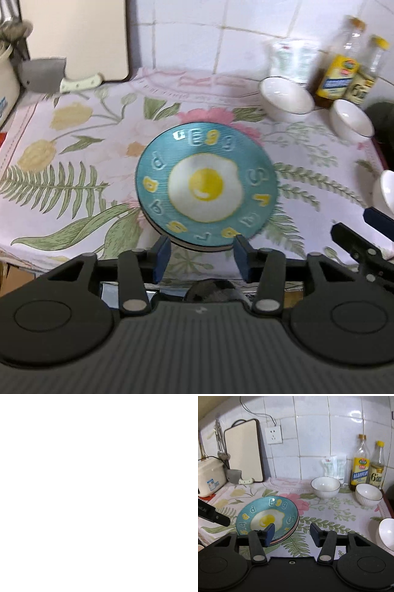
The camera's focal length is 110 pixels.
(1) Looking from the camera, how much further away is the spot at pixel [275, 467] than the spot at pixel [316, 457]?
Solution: approx. 9.6 cm
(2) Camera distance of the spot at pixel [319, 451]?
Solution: approx. 48.9 cm
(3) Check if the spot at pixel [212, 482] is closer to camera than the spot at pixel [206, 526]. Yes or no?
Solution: no
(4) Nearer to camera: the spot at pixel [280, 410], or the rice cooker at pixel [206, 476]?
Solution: the spot at pixel [280, 410]
